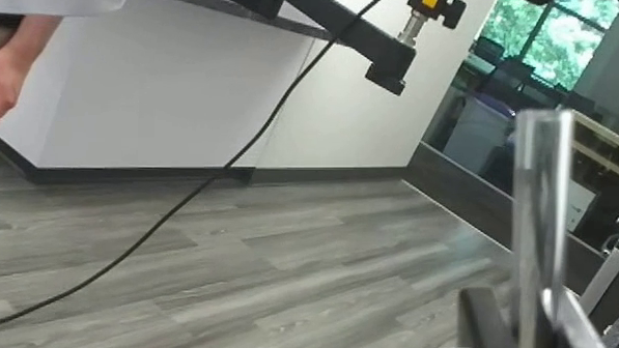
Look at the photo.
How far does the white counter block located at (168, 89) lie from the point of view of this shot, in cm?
~309.4 centimetres
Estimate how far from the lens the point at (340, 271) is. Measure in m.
~3.324 metres
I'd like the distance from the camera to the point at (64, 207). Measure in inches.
~112.8 inches
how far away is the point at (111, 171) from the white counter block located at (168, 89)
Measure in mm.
~403 millimetres
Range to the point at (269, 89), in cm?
~355.1 centimetres
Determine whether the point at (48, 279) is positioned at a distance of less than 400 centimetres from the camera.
yes
